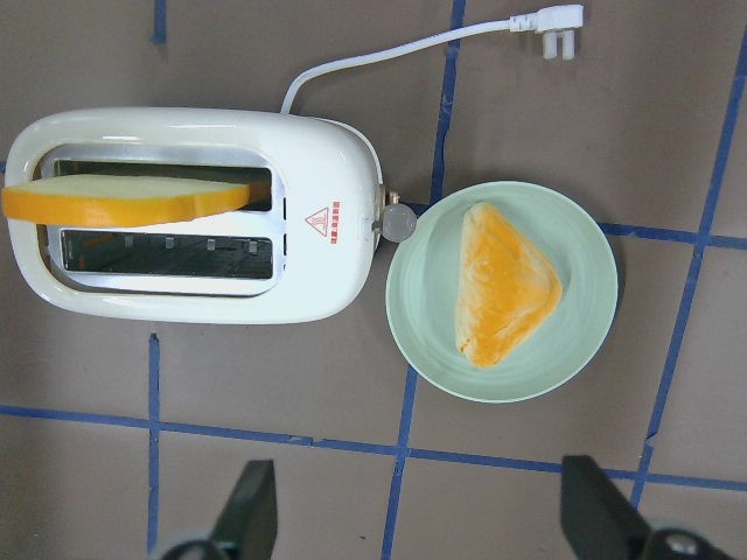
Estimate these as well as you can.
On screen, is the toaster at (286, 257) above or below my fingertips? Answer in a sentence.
The toaster at (286, 257) appears above the fingertips in the picture.

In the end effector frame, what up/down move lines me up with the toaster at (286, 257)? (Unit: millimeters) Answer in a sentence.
The toaster at (286, 257) is 57 millimetres up.

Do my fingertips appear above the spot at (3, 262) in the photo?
No.

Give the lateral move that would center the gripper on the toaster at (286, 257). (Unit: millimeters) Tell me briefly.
Roughly 67 millimetres to the left.

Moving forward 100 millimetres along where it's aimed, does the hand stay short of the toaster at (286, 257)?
Yes

